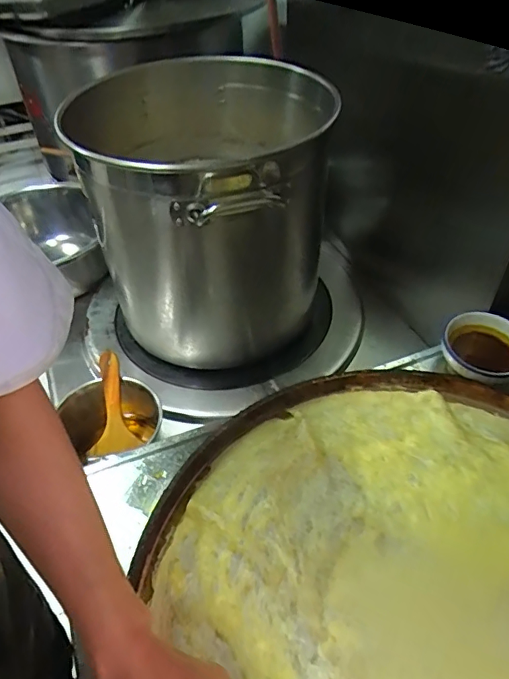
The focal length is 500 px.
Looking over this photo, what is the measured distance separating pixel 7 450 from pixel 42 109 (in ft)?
4.042

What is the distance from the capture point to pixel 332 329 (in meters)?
0.989

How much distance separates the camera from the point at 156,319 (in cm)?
83.2

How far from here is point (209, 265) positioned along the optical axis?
2.569 feet

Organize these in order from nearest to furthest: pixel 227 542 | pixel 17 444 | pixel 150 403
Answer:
pixel 17 444 < pixel 227 542 < pixel 150 403

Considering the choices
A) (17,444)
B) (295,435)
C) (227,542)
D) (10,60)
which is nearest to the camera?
(17,444)

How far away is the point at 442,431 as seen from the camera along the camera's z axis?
567 mm

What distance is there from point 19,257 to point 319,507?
0.368 m

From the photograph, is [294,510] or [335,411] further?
[335,411]

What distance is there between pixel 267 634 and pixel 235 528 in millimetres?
97

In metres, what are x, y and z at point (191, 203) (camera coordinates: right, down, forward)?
(-0.081, -0.173, 0.631)

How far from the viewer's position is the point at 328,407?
1.949 ft

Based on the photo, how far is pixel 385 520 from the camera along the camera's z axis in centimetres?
50.6

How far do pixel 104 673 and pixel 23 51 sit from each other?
137.4 centimetres

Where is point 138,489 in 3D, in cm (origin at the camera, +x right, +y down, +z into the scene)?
(-13.0, 16.9, 55.8)

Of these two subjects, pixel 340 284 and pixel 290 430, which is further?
pixel 340 284

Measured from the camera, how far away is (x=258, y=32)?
114.3 cm

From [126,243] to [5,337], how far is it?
52.0cm

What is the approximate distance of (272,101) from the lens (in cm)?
83.1

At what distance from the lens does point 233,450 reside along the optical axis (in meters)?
0.552

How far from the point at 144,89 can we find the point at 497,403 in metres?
0.767

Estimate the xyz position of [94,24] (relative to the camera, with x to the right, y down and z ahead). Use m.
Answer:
(-0.359, -0.705, 1.113)

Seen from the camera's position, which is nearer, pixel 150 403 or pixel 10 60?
pixel 150 403
